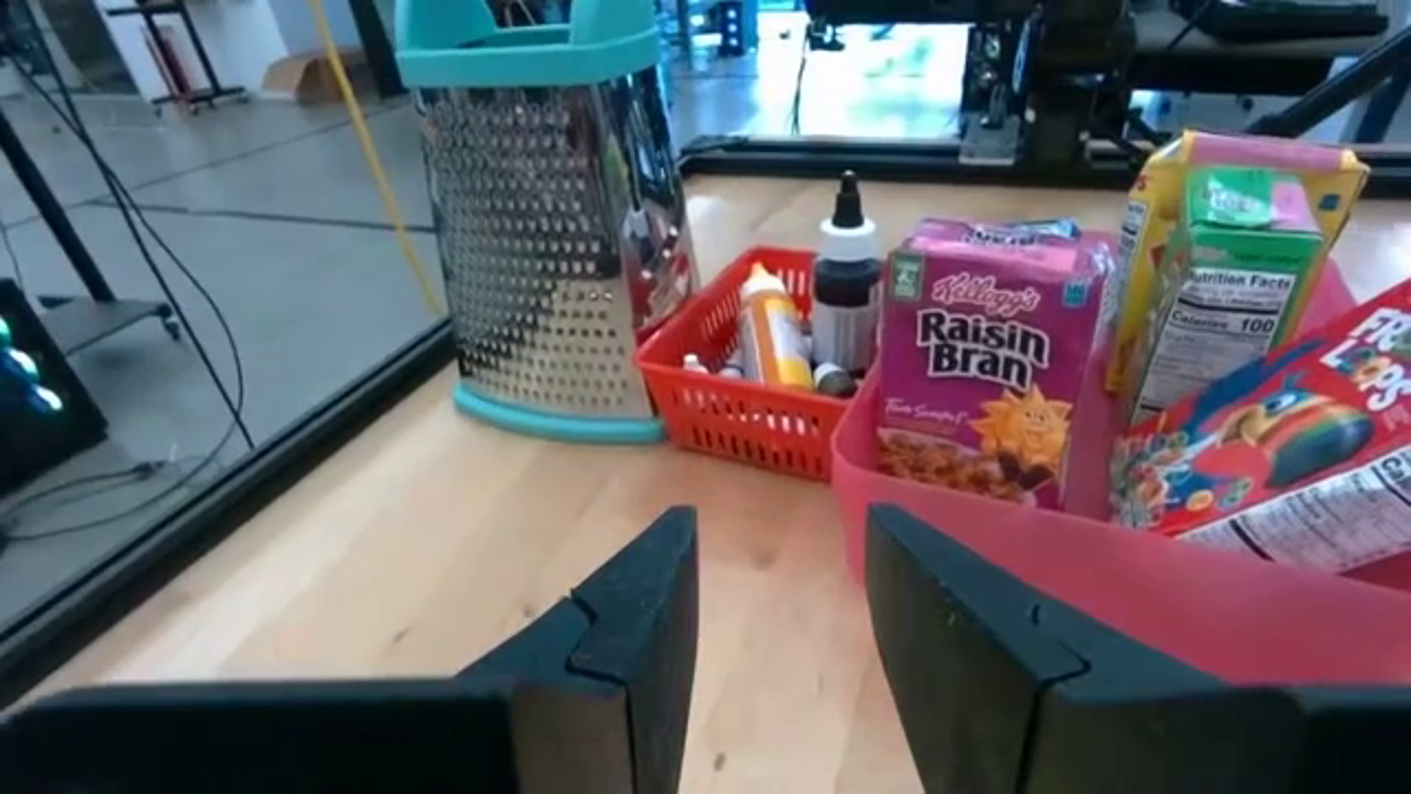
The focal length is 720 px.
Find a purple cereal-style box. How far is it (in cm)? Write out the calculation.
Location: (1002, 290)
Endpoints: (883, 332), (1090, 376)
Apparent size = √((1090 − 883)² + (376 − 332)²) = 212 px
Actual size ≈ 7.3 cm
Depth = focal length × actual size / apparent size = 720 × 7.3 / 212 = 24.8 cm
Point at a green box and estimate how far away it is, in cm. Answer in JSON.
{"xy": [1242, 263], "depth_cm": 25.4}
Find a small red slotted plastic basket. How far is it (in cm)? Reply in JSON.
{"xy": [737, 420], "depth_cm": 33.7}
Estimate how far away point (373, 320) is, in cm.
252.0
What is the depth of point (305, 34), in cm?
516.7
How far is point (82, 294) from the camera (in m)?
2.658
